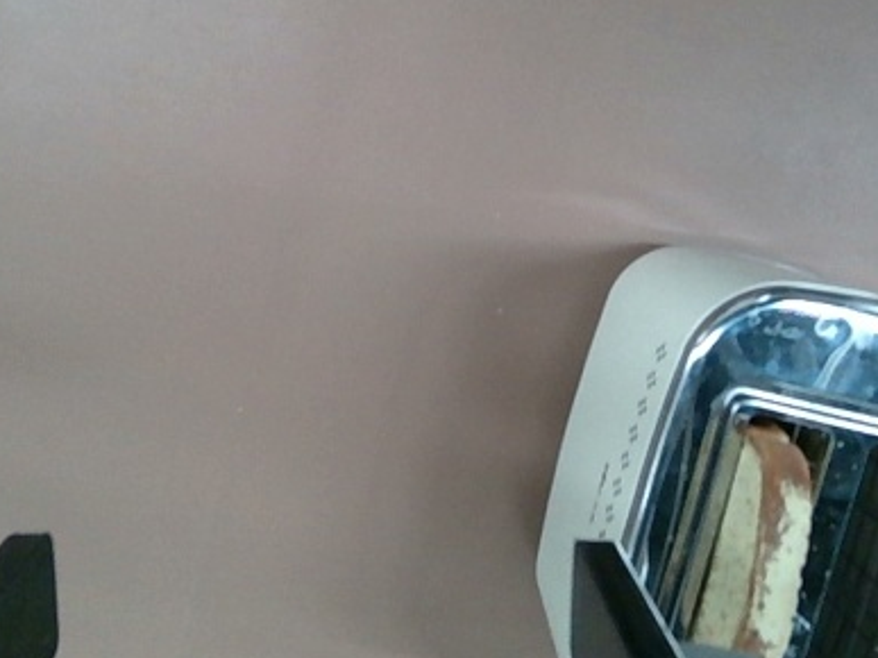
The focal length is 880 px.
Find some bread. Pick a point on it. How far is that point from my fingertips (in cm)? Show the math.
Where the fingertips would meet: pixel (322, 559), depth ≈ 16.4 cm
Bread: pixel (754, 575), depth ≈ 34.9 cm
Ahead = object depth − fingertip depth = 34.9 − 16.4 = 18.5 cm
Right of the fingertips ≈ 16.0 cm
Down from the fingertips ≈ 7.5 cm
Distance = √(ahead² + right² + down²) = √(18.5² + 16.0² + 7.5²) = 25.6 cm
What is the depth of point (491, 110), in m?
0.533
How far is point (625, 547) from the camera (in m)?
0.381
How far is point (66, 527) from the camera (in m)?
0.569
